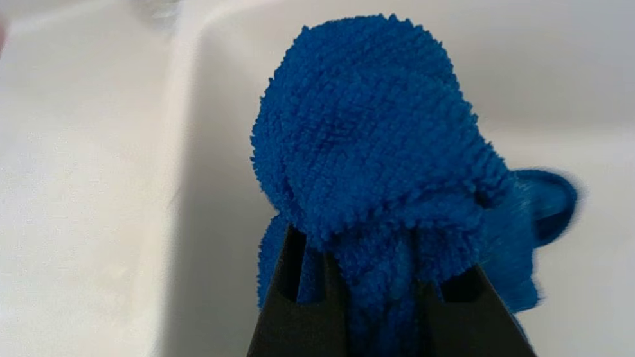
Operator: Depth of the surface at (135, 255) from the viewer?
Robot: about 24.7 centimeters
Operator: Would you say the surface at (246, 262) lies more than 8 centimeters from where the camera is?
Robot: yes
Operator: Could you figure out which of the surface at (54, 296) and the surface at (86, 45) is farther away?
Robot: the surface at (86, 45)
